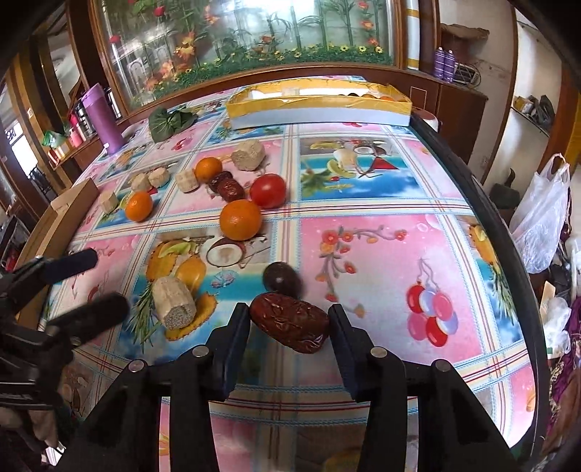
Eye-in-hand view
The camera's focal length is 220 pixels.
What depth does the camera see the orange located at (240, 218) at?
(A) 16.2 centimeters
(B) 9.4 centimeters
A
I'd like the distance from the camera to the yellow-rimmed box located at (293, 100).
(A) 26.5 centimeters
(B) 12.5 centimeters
A
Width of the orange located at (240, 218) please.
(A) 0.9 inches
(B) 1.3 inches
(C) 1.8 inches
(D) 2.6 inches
B
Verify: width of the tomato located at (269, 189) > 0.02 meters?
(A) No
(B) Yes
B
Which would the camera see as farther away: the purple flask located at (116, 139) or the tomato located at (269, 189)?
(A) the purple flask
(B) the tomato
A
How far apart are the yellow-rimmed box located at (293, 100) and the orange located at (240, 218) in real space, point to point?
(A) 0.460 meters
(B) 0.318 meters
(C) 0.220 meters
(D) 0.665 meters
C
